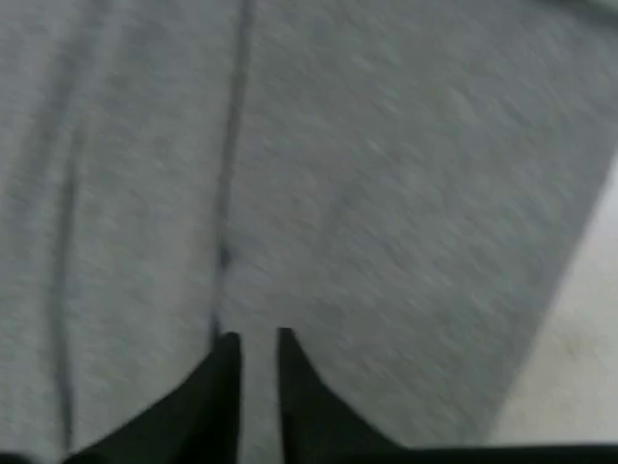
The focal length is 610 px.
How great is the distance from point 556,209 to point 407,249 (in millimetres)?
53

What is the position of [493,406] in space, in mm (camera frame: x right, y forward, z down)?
(66, 219, 63)

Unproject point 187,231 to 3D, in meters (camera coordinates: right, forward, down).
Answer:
(-0.051, 0.256, 0.000)

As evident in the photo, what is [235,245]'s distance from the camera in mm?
249

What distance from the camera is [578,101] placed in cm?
21.5

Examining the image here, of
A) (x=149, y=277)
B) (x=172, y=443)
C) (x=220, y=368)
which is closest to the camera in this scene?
(x=172, y=443)

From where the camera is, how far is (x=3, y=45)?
0.287 metres

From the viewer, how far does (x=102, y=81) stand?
270 millimetres

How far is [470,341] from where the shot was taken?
222mm

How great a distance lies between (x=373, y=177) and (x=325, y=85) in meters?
0.041

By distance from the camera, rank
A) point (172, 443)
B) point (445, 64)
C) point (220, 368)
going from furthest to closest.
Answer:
point (445, 64) → point (220, 368) → point (172, 443)

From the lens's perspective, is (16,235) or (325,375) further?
(16,235)

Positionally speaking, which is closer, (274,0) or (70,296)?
(274,0)

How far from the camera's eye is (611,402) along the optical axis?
208 millimetres

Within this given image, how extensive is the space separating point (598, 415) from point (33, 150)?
0.260 metres

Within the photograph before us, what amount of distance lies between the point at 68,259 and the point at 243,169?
9.4 centimetres

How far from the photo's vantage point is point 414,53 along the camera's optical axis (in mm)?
231

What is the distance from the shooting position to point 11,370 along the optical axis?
0.920ft

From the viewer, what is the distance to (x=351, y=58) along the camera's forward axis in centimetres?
23.8

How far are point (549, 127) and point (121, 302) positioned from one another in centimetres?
18.6

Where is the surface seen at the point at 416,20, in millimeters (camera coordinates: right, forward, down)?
(40, 231, -78)

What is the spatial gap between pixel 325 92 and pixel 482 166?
0.066m

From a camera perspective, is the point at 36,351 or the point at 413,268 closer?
the point at 413,268
